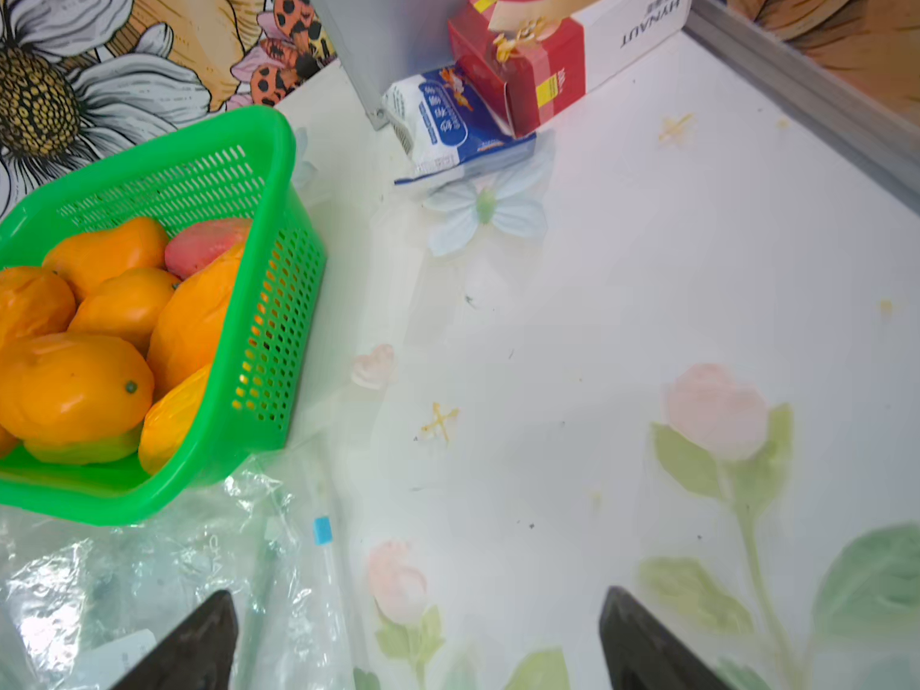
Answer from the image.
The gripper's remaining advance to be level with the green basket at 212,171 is 11.8 in.
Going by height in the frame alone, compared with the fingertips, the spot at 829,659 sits lower.
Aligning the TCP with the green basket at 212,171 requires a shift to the left.
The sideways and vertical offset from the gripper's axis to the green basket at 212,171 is 6.7 in to the left and 3.1 in up.
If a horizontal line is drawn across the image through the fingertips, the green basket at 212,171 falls above it.
